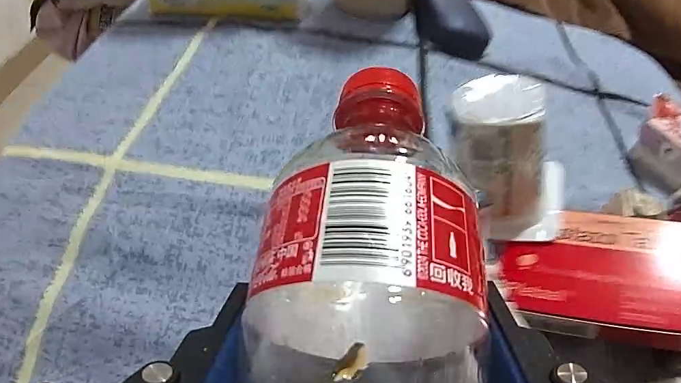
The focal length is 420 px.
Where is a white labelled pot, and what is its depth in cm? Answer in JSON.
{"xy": [497, 150], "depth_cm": 16.1}
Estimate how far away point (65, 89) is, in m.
0.231
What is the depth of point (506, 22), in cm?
37.9
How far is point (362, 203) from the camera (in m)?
0.096
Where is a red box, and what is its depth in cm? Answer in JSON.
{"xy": [619, 279], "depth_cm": 15.1}
